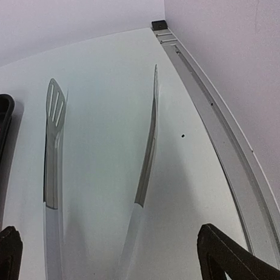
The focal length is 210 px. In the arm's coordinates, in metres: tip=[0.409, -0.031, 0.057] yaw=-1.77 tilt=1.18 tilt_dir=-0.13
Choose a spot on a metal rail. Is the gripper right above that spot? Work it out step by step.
Metal rail: pixel (224, 146)
Where the gripper would land: (124, 255)
Gap right in the picture ≈ 0.109 m
Gap up in the picture ≈ 0.093 m
Picture right, in the arm's axes = (cos(yaw), sin(yaw)) = (cos(-1.77), sin(-1.77)) = (-0.198, -0.980)
Picture up, in the arm's axes = (-sin(yaw), cos(yaw)) = (0.980, -0.198)
Move = gap right * picture right + gap up * picture up = 0.109 * (-0.198, -0.980) + 0.093 * (0.980, -0.198) = (0.070, -0.125) m
Target = tip + move = (0.409, -0.031) + (0.070, -0.125) = (0.479, -0.156) m
Length of the move = sqrt(0.070^2 + (-0.125)^2) = 0.143 m
Lined up (within 0.02 m)? 0.143 >= 0.02, so no
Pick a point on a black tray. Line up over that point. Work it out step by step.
Black tray: pixel (0, 105)
Where the gripper would land: (124, 255)
Gap right in the picture ≈ -0.162 m
Gap up in the picture ≈ 0.188 m
Picture right, in the arm's axes = (cos(yaw), sin(yaw)) = (cos(-1.77), sin(-1.77)) = (-0.198, -0.980)
Picture up, in the arm's axes = (-sin(yaw), cos(yaw)) = (0.980, -0.198)
Move = gap right * picture right + gap up * picture up = -0.162 * (-0.198, -0.980) + 0.188 * (0.980, -0.198) = (0.216, 0.122) m
Target = tip + move = (0.409, -0.031) + (0.216, 0.122) = (0.625, 0.091) m
Length of the move = sqrt(0.216^2 + 0.122^2) = 0.248 m
Lined up before the move (within 0.02 m)? 0.248 >= 0.02, so no
